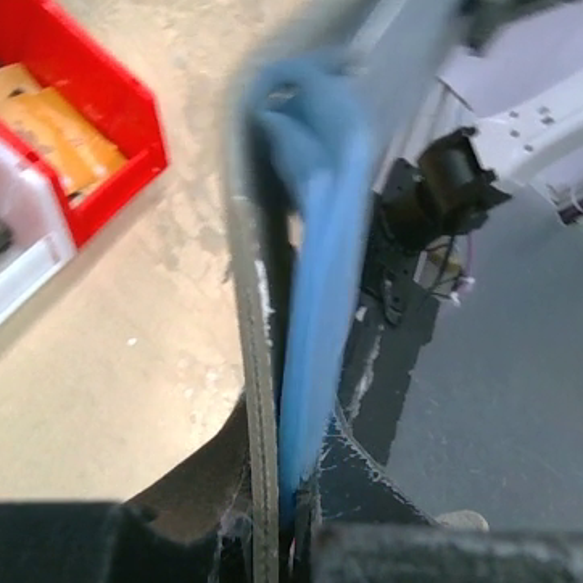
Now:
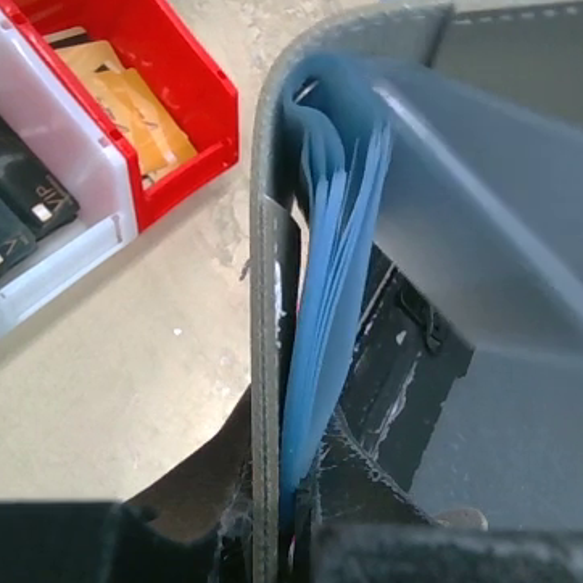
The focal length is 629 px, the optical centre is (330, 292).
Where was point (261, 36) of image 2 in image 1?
[179, 36]
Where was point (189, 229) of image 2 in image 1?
[130, 239]
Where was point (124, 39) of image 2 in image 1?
[36, 59]
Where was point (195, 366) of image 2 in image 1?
[154, 372]
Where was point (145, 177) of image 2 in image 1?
[76, 195]
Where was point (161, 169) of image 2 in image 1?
[92, 184]
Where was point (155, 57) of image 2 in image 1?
[69, 73]
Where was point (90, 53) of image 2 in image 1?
[4, 79]
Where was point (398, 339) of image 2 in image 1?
[358, 315]
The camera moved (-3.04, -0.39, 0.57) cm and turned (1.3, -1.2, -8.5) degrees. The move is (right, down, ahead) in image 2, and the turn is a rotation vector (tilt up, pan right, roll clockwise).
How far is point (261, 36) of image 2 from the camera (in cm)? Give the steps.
Match in image 1: (179, 36)
Lens distortion: small
Corrected for the turn = (179, 36) rotated by (-1.3, 1.2, 8.5) degrees = (232, 35)
Shift in x = 232 - 261 = -29 px
Pixels from centre = 232 - 330 = -98 px
Depth = (focal length × move right - pixels from centre × move ahead) / shift = (629 × (-3.04) - (-98) × 0.57) / (-29) = (-1912.16 - (-55.86)) / (-29) = -1856.3 / (-29) = 64.0 cm
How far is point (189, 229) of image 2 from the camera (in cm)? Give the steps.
Match in image 1: (130, 239)
Lens distortion: small
Corrected for the turn = (130, 239) rotated by (-1.3, 1.2, 8.5) degrees = (154, 226)
Shift in x = 154 - 189 = -35 px
Pixels from centre = 154 - 330 = -176 px
Depth = (focal length × move right - pixels from centre × move ahead) / shift = (629 × (-3.04) - (-176) × 0.57) / (-35) = (-1912.16 - (-100.32)) / (-35) = -1811.84 / (-35) = 51.8 cm
